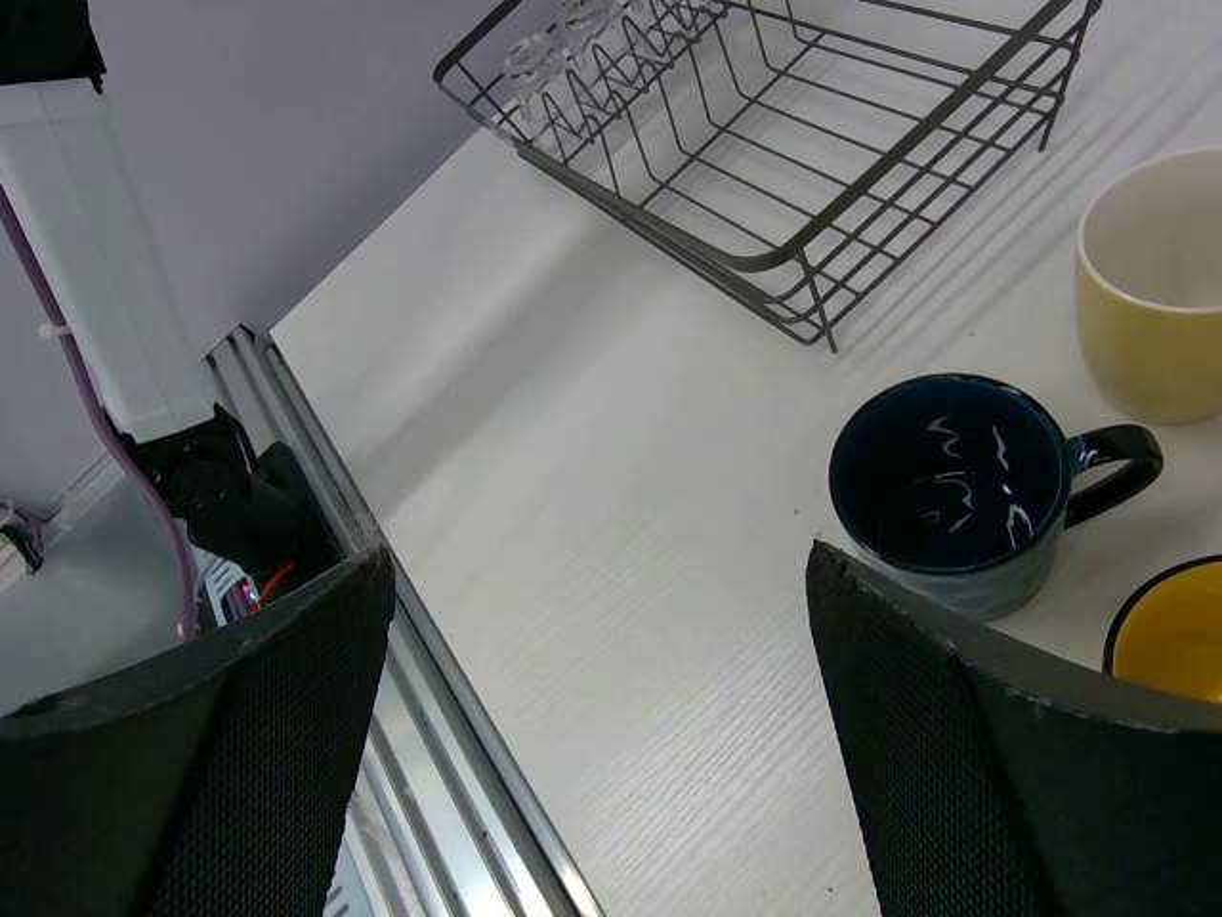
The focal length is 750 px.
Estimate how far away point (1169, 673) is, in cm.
28.4
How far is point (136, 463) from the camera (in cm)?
44.7
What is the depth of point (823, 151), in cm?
51.4
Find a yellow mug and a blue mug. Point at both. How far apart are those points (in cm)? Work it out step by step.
Yellow mug: at (1152, 230), depth ≈ 30.8 cm
Blue mug: at (951, 467), depth ≈ 34.4 cm
Gap in the image plane ≈ 12.0 cm
Depth gap = 34.4 - 30.8 = 3.6 cm
Distance = √(gap in the image plane² + depth gap²) = √(12.0² + 3.6²) = 12.5 cm
